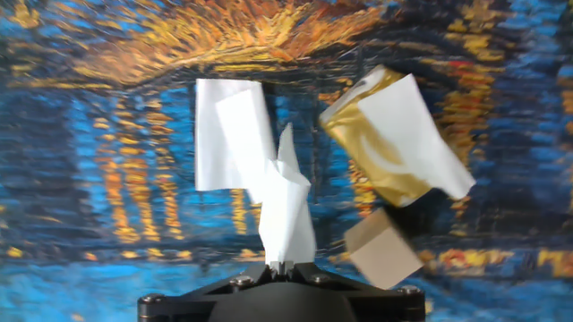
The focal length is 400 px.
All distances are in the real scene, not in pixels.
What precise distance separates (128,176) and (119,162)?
2.0cm

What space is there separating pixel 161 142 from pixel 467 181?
0.337m

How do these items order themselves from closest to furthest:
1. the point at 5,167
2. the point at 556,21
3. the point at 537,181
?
1. the point at 556,21
2. the point at 537,181
3. the point at 5,167

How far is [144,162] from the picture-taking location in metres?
0.491

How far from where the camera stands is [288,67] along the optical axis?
452mm

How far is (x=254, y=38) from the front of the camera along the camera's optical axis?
1.460 ft

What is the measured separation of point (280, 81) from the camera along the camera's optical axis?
0.456 meters

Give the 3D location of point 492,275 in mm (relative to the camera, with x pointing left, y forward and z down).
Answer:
(-251, 502, 145)

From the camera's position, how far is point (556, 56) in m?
0.432

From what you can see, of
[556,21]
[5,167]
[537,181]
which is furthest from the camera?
[5,167]

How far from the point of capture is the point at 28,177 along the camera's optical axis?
50.4cm

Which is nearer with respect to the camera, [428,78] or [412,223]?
[428,78]

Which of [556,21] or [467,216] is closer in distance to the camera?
[556,21]

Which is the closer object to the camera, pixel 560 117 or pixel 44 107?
pixel 560 117

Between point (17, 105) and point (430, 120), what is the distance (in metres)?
0.464

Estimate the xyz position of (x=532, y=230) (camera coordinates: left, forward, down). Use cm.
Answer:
(-28.9, 48.4, 8.7)

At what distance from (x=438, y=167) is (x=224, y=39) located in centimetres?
26.2

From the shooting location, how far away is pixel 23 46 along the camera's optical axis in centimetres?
46.3

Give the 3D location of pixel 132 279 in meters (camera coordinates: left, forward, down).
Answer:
(0.207, 0.535, 0.161)

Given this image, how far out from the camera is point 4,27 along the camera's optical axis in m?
0.459

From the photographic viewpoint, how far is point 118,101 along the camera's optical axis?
473 millimetres

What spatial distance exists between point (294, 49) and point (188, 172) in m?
0.192

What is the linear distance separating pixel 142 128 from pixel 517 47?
1.399ft
